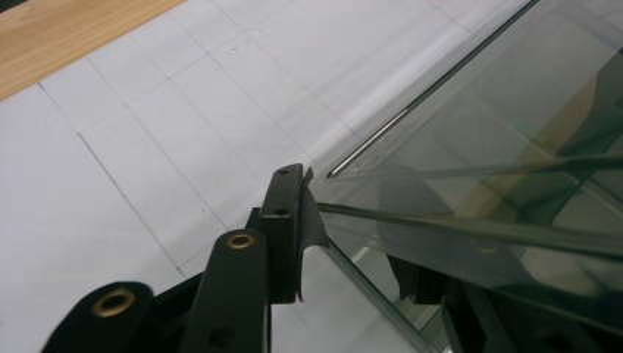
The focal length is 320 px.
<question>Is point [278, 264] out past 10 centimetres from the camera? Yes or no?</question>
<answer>No</answer>
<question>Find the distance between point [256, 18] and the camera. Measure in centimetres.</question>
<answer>The depth is 22.2 centimetres.</answer>
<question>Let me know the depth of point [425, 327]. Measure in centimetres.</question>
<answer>The depth is 14.2 centimetres.</answer>
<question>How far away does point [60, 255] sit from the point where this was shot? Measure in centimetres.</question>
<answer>Its depth is about 15.8 centimetres.</answer>
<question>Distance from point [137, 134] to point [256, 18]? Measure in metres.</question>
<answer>My estimate is 0.113 metres.</answer>
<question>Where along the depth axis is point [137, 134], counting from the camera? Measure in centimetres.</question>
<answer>Around 18.6 centimetres.</answer>
